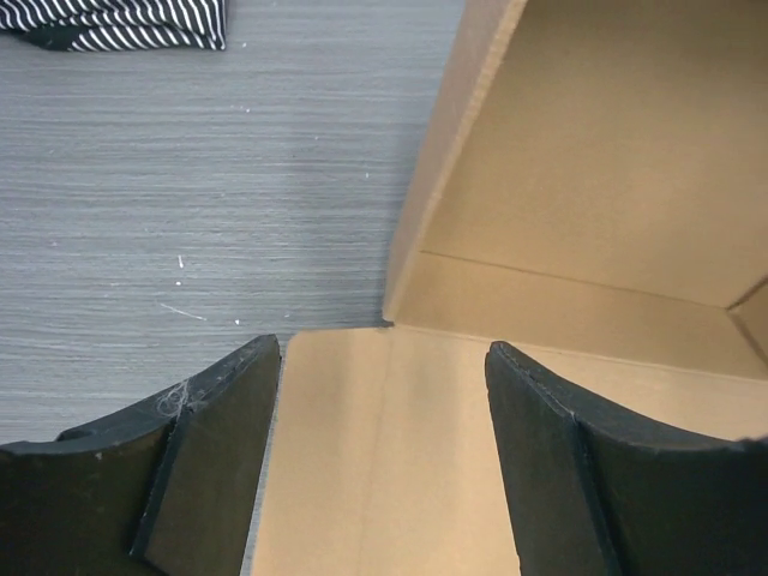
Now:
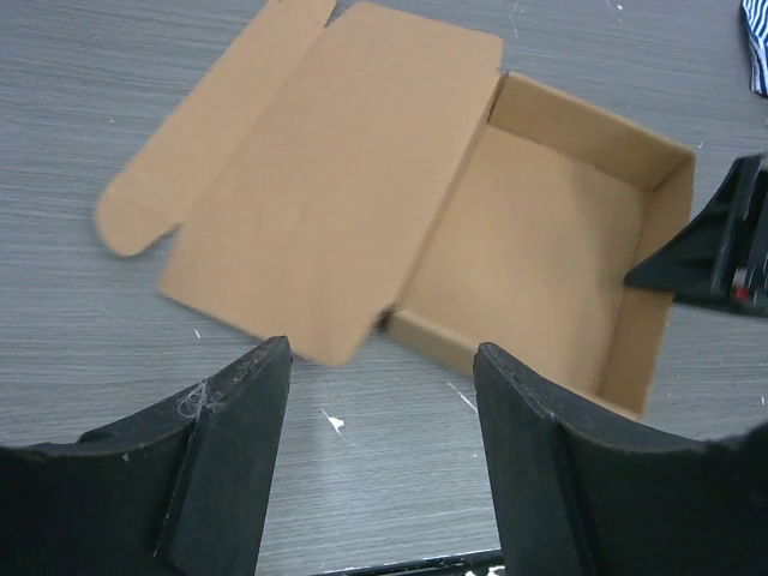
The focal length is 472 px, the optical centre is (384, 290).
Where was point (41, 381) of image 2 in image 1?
out of view
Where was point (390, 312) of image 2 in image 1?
moved
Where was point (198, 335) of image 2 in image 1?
hidden
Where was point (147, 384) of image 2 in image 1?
hidden
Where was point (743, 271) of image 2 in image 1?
out of view
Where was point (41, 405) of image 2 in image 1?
out of view
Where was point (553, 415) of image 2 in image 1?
on the gripper
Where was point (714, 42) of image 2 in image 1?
out of view
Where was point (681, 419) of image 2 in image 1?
out of view
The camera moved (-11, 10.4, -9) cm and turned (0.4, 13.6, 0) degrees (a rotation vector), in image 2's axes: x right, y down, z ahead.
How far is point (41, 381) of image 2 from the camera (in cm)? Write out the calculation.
In image 1: out of view, so can't triangulate
Depth by eye ≈ 31.0 cm
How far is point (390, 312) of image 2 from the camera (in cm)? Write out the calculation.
In image 1: it moved, so can't triangulate
Depth by eye ≈ 34.4 cm
